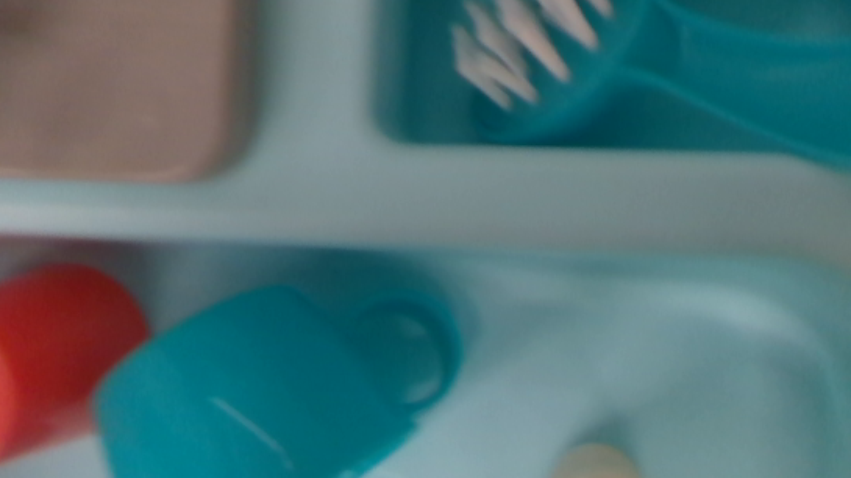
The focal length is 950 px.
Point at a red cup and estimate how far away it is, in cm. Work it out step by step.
Location: (30, 342)
Edges: (2, 284), (58, 441)
Size in pixels = √((58 - 2)² + (441 - 284)²) = 167 px
Physical size ≈ 3.3 cm
Depth = focal length · physical size / size in pixels = 950 · 3.3 / 167 = 18.8 cm
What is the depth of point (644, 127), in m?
0.164
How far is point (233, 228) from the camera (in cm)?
15.9
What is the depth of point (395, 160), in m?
0.156
